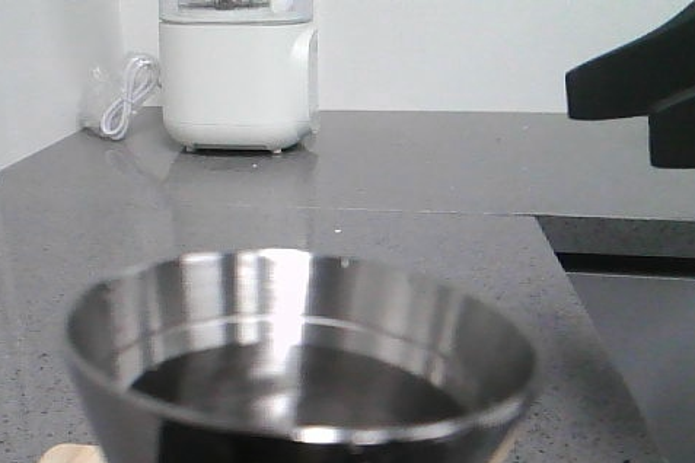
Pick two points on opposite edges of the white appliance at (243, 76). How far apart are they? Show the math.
True span ≈ 19.9 cm
Edge pixels: (162, 76), (316, 76)
Apparent span = 316 - 162 = 154 px
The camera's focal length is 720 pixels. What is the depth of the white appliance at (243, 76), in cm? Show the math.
Distance from the camera = focal length * true span / apparent span = 720 * 19.9 / 154 = 93.0 cm
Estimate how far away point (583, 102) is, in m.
0.314
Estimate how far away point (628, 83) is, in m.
0.307
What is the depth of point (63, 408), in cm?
40.4
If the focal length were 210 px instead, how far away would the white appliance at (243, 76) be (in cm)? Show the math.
Distance from the camera = focal length * true span / apparent span = 210 * 19.9 / 154 = 27.1 cm
